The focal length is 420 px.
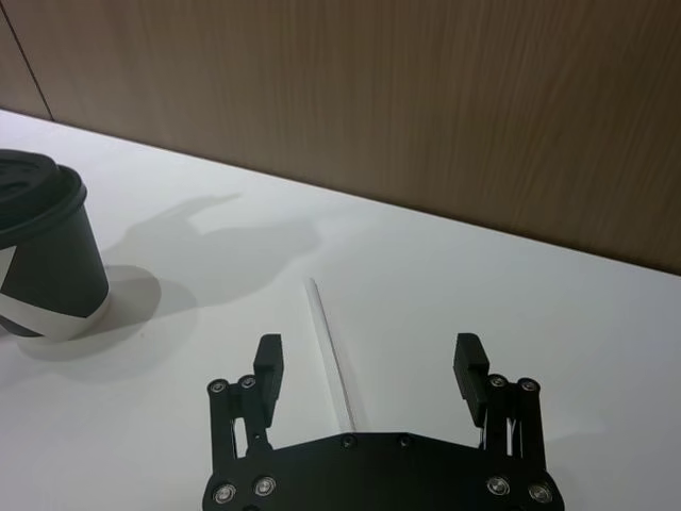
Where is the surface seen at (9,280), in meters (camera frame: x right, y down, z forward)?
(-0.186, 0.014, 0.231)

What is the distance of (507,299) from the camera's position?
1.009 ft

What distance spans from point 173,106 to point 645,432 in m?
0.510

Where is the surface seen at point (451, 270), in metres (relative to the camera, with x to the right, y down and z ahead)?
(0.087, 0.012, 0.332)

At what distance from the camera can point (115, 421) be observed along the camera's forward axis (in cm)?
23.6

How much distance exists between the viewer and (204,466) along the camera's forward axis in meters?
0.216

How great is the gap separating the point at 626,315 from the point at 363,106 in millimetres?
261

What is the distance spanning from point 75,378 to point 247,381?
0.173 metres

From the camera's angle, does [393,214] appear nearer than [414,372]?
No

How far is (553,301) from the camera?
1.000 feet

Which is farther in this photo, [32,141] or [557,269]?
[32,141]

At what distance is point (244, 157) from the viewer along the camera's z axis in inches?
18.46

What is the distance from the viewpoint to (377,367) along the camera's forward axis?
264 millimetres

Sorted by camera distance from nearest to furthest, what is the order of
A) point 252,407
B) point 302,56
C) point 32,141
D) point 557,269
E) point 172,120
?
1. point 252,407
2. point 557,269
3. point 302,56
4. point 172,120
5. point 32,141

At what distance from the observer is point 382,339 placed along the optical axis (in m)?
0.281

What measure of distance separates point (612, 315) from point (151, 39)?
19.37 inches

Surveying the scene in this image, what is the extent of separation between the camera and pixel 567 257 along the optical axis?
34.1cm

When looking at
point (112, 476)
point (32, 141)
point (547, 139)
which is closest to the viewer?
point (112, 476)

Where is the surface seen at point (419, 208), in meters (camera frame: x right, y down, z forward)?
(0.074, -0.046, 0.402)

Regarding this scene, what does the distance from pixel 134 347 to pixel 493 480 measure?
246 mm

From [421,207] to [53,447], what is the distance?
327mm

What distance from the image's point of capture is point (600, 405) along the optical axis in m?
0.242

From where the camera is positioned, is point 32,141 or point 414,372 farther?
point 32,141
